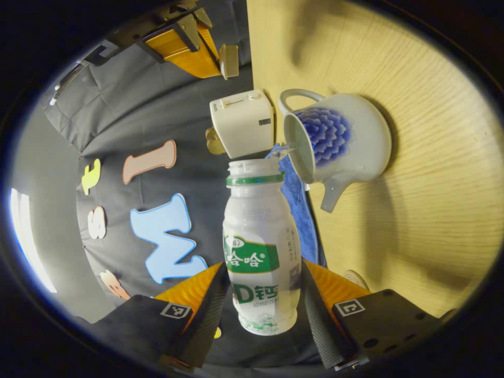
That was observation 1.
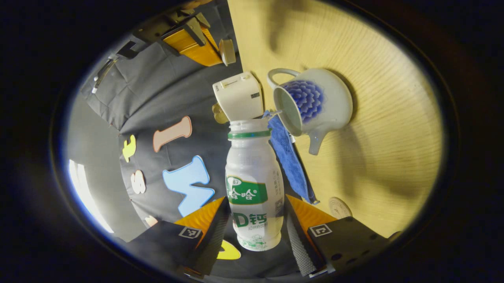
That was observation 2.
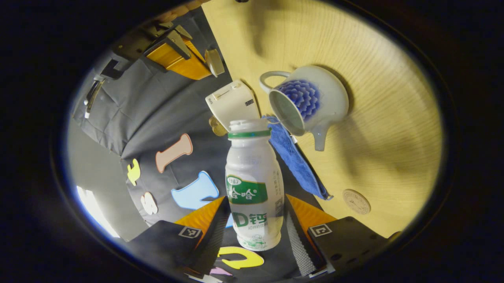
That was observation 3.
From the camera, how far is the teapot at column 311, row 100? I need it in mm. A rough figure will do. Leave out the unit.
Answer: 97
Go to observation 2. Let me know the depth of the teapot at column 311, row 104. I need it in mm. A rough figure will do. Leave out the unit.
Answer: 96
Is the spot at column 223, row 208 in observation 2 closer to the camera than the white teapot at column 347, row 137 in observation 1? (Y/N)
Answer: N
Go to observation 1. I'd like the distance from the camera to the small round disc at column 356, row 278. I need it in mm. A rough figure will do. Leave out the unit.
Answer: 202
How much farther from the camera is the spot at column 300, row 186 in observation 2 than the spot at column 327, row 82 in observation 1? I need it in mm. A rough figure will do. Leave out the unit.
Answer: 225
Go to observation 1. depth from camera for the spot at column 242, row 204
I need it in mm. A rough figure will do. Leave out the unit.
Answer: 100
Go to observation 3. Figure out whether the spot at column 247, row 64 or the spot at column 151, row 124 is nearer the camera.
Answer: spot at column 247, row 64
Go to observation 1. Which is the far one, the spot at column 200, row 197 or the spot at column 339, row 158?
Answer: spot at column 200, row 197
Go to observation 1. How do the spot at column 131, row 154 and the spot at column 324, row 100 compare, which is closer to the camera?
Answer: spot at column 324, row 100
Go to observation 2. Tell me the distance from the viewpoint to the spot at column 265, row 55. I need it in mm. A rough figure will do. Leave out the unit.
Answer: 240
